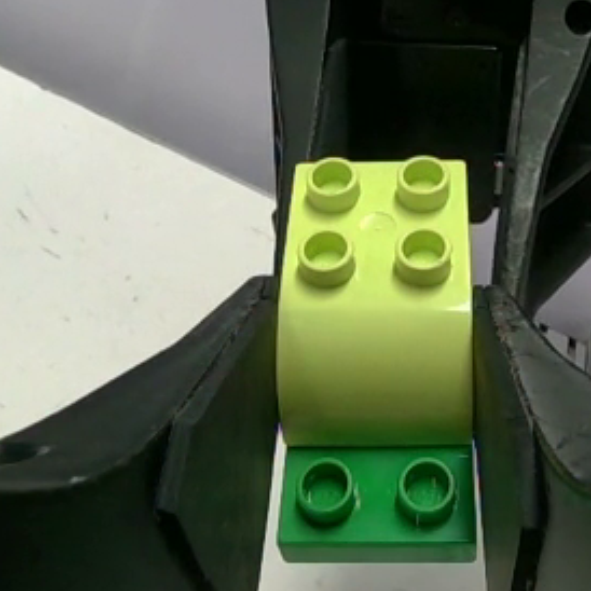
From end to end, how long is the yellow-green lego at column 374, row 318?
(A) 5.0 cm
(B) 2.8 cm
A
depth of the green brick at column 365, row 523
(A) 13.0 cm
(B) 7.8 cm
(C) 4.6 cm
A
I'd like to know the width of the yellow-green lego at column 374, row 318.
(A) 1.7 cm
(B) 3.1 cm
B
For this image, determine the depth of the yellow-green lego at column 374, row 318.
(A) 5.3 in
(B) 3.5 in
A
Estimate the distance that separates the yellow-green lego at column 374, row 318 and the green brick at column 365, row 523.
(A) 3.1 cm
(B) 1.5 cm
A
